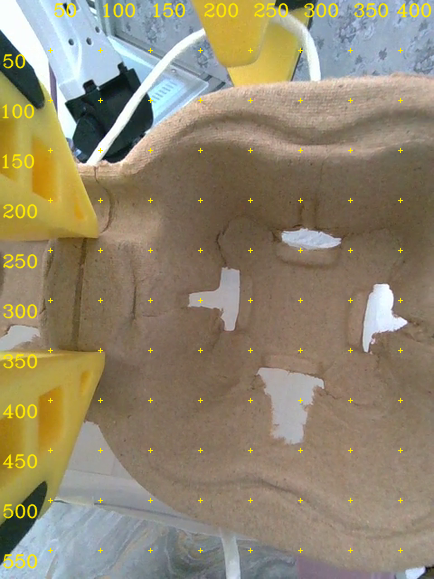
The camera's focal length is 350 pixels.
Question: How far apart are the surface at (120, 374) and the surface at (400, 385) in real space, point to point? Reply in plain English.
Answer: From the surface at (120, 374) to the surface at (400, 385) it is 2.8 inches.

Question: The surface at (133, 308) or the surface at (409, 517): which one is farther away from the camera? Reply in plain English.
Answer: Of the surface at (133, 308) and the surface at (409, 517), the more distant from the viewpoint is the surface at (133, 308).

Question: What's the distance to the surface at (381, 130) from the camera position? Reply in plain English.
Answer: In this image, the depth of the surface at (381, 130) is roughly 2.8 inches.

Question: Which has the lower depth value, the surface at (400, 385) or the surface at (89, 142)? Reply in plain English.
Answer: When the surface at (400, 385) and the surface at (89, 142) are compared by distance to the camera, the closer is the surface at (400, 385).

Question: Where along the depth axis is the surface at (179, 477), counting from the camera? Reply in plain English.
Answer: The distance between the lens and the surface at (179, 477) is 3.4 inches.

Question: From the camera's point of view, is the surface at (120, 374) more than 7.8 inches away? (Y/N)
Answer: N.

